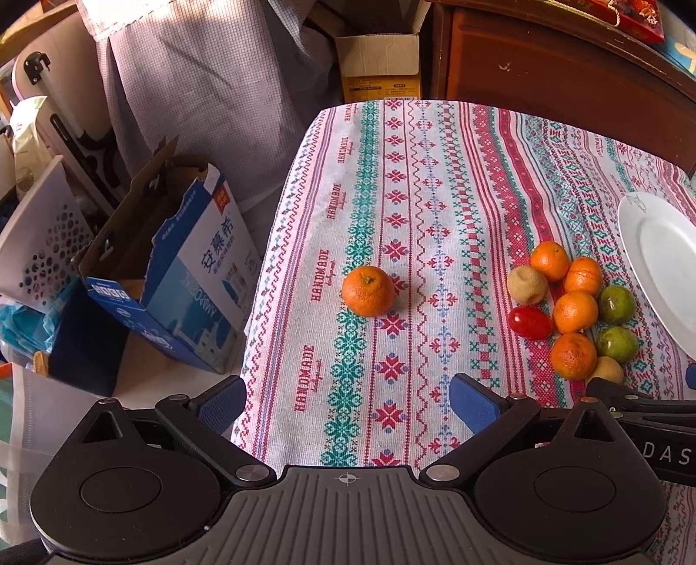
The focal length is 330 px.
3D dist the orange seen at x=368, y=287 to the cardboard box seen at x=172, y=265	29.2 cm
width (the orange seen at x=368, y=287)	3.1 cm
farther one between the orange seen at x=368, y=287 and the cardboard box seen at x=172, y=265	the cardboard box
